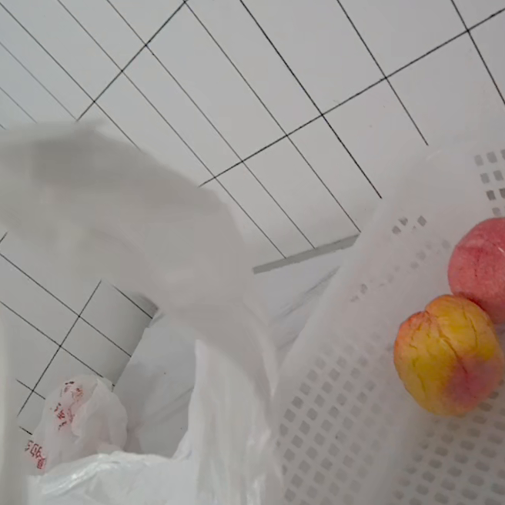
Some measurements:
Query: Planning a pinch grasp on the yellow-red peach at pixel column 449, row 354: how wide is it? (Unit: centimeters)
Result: Probably around 6.6 cm.
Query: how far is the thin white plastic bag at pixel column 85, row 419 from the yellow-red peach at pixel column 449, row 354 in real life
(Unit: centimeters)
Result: That's roughly 48.7 cm.
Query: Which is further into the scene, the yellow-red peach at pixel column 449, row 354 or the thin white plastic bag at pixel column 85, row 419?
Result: The thin white plastic bag is the more distant one.
